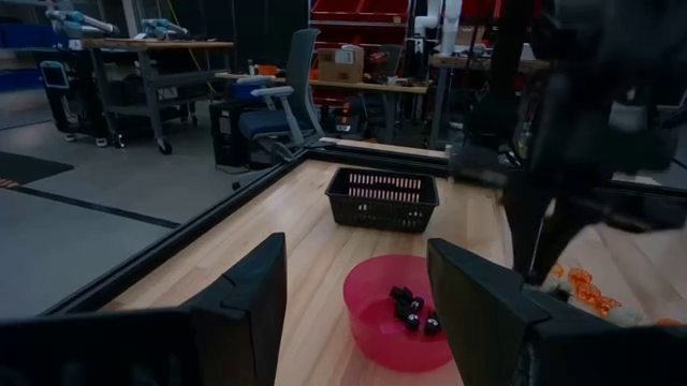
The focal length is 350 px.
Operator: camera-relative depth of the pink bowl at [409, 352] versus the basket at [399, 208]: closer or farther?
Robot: closer
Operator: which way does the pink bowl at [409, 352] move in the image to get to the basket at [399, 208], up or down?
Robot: up
